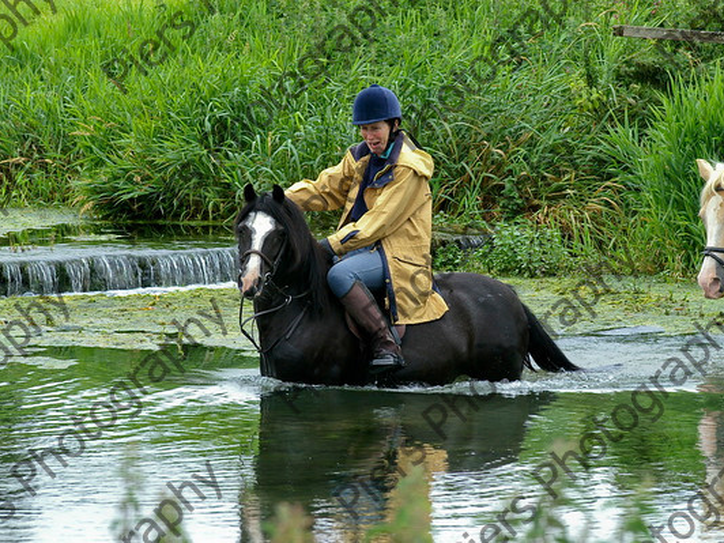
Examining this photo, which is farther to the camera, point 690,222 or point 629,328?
point 690,222

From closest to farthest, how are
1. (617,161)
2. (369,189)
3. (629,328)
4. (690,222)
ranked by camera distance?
(369,189) → (629,328) → (690,222) → (617,161)

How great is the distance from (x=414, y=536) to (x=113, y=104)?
25.0 meters

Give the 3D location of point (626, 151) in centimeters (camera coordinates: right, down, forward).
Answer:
(276, -125, 2682)

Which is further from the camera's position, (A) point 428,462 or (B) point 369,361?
(B) point 369,361

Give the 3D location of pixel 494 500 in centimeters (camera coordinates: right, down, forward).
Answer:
(53, 91, 1021)

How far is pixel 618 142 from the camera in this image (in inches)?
1049

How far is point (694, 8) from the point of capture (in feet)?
98.1

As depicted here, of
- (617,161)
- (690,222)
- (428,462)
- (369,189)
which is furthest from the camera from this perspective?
(617,161)

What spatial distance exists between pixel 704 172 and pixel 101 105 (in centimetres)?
1566

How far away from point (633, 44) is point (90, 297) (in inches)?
439

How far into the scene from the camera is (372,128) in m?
13.7

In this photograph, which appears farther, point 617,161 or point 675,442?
point 617,161

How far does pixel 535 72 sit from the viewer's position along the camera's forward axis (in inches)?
1235

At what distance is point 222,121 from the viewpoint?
2957 cm

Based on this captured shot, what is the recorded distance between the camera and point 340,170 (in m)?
14.4

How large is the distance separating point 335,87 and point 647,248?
750 cm

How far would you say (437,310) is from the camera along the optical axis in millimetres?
14478

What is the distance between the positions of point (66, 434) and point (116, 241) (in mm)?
13198

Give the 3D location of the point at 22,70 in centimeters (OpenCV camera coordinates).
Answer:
(-476, -283, 3601)

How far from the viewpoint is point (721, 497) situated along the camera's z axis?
1022 centimetres

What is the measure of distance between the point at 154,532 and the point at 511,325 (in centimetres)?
604

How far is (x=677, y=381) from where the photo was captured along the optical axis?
50.8ft
